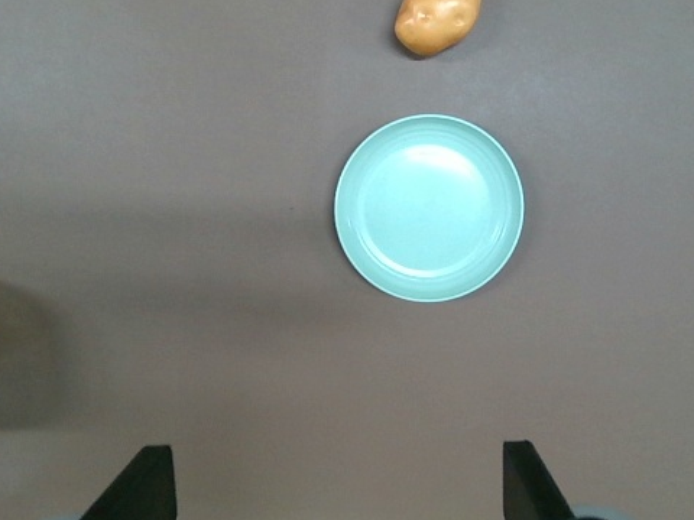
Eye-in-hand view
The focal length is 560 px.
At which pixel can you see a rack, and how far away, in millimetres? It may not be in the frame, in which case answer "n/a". n/a
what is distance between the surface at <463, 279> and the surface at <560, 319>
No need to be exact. approximately 123 mm
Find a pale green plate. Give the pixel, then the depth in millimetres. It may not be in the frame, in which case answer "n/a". <428, 207>, 589 mm
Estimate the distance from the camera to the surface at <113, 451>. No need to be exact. approximately 688 mm
